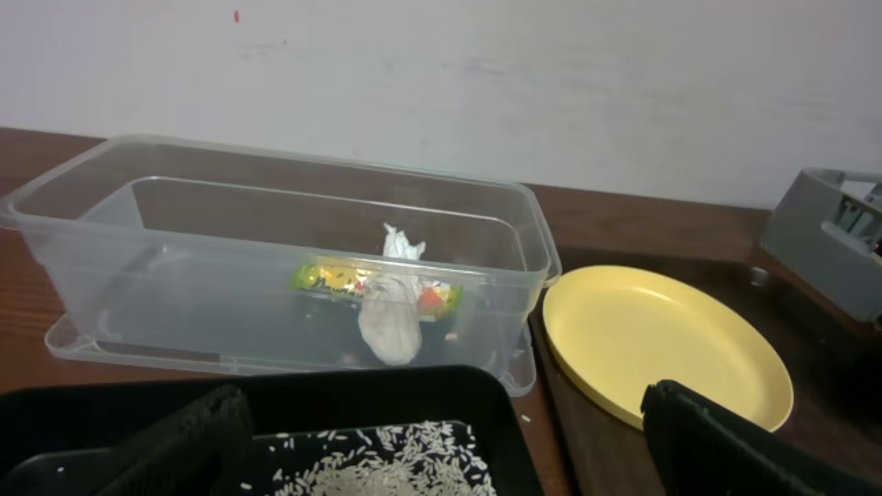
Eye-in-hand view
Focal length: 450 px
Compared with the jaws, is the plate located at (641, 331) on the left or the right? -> right
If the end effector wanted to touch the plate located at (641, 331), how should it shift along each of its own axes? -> 167 mm to the right, then 156 mm down, then 237 mm forward
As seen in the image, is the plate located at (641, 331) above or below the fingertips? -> above
